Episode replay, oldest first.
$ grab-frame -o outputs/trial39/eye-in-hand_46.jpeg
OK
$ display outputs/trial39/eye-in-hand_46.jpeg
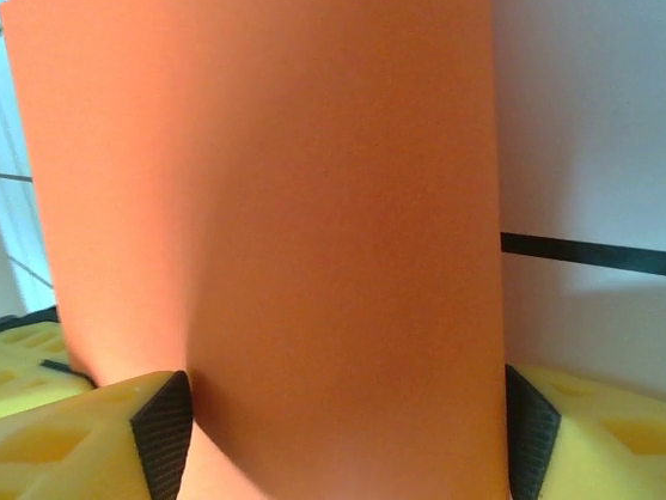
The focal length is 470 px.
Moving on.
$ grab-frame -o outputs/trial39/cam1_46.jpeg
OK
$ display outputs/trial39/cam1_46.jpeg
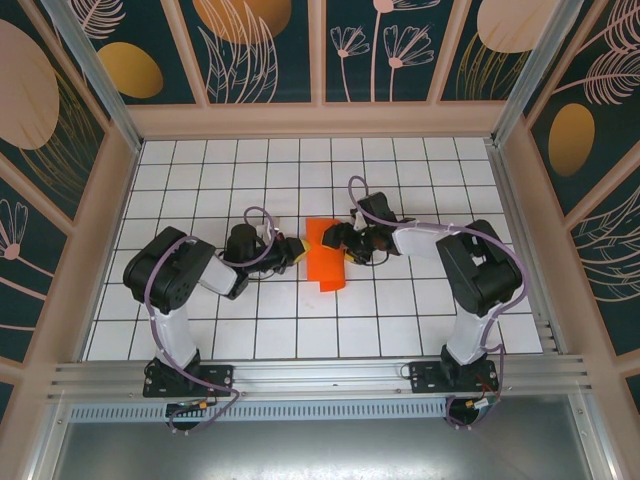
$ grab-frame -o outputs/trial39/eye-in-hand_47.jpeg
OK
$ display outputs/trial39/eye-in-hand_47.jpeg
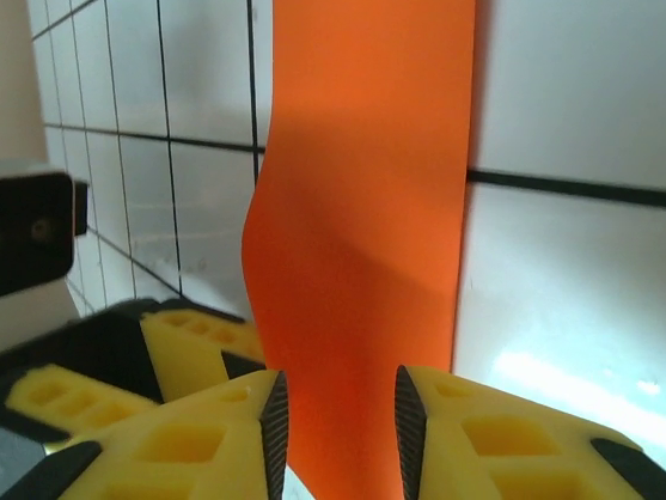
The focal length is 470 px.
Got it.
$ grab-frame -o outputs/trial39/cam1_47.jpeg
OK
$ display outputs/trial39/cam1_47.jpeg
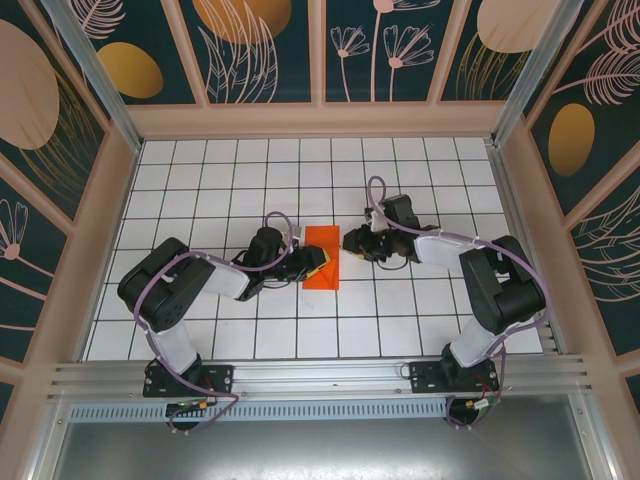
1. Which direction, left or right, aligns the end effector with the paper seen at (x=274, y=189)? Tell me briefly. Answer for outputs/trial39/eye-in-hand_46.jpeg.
Should be left.
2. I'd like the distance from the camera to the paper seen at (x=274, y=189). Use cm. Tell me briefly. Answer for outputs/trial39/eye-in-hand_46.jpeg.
The paper seen at (x=274, y=189) sits about 7.9 centimetres away.
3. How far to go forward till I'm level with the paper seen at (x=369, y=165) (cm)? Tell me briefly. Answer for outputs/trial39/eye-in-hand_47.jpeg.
7.9 centimetres or so.
